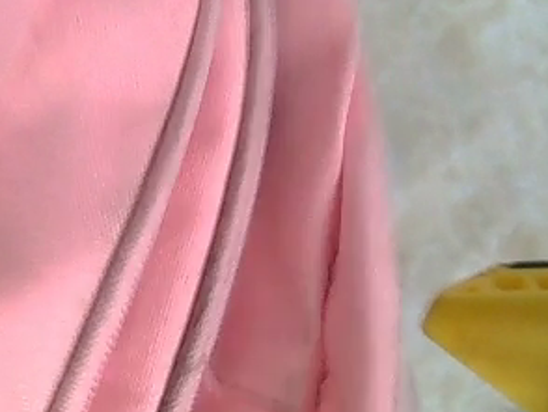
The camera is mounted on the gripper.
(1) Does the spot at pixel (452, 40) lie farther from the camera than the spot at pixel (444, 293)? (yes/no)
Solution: yes
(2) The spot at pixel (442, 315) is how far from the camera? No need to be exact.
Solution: About 26 centimetres.
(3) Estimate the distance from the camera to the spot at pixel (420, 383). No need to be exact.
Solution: Roughly 42 centimetres from the viewpoint.
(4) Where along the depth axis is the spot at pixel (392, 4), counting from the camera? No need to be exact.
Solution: About 40 centimetres.
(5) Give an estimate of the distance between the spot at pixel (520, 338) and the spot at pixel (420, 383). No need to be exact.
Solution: Best guess: 16 centimetres.
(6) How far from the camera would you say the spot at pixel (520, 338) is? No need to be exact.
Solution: Estimated at 26 centimetres.
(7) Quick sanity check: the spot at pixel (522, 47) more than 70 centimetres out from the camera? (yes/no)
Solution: no
